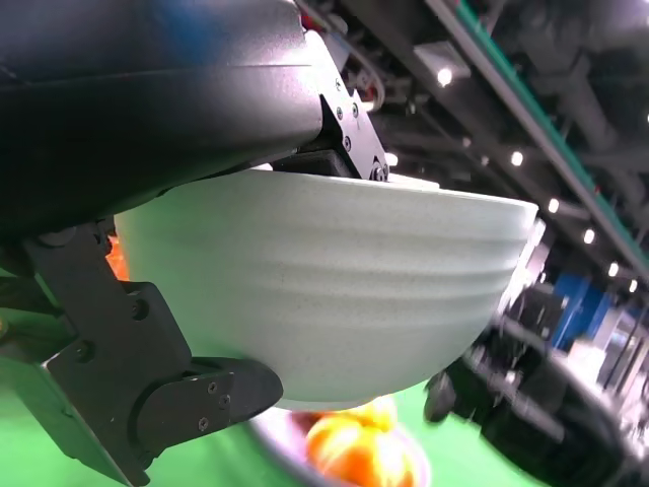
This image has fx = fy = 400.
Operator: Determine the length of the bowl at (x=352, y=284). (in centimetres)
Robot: 11 centimetres or so.
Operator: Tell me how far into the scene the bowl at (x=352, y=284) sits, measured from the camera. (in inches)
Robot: Somewhere near 4 inches.
